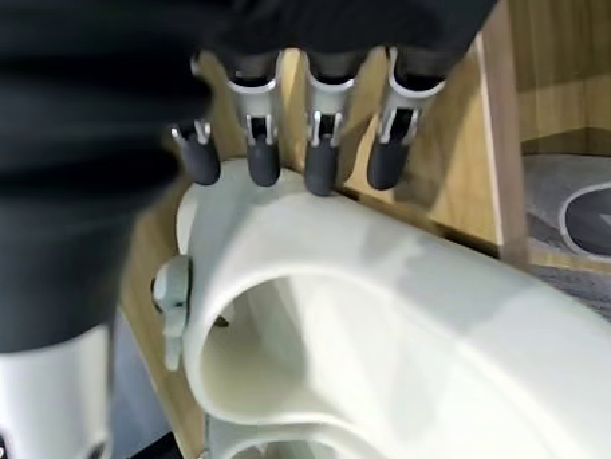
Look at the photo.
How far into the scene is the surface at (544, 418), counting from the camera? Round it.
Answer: 9 cm
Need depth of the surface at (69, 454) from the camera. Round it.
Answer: 8 cm
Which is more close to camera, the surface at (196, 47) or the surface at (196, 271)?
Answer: The surface at (196, 47)
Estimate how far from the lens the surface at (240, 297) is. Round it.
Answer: 17 cm
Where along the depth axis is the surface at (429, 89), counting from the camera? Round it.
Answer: 9 cm
